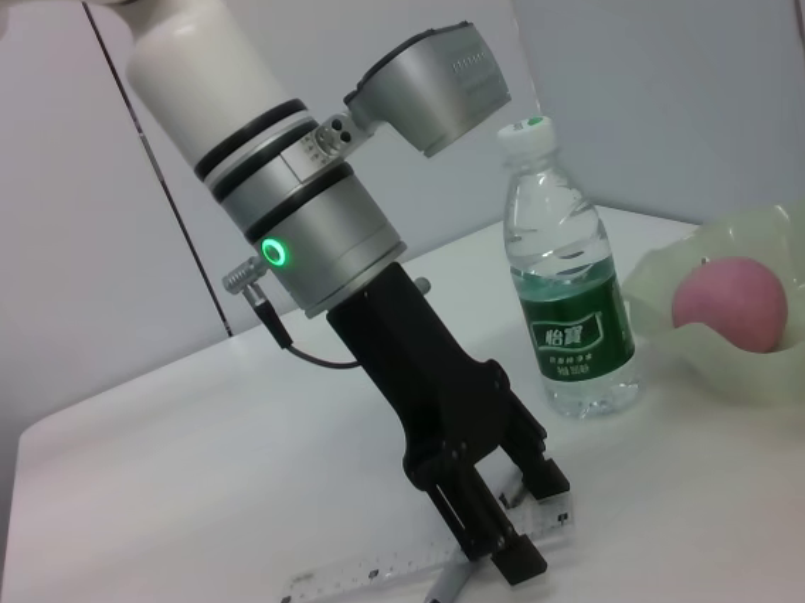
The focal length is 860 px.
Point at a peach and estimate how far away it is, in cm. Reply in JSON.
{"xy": [730, 305], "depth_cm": 50.0}
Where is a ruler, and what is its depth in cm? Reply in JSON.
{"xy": [404, 572], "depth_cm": 42.9}
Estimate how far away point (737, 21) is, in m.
0.635
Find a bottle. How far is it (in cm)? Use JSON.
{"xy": [567, 300], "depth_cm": 48.7}
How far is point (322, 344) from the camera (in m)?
0.772
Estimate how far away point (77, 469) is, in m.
0.673
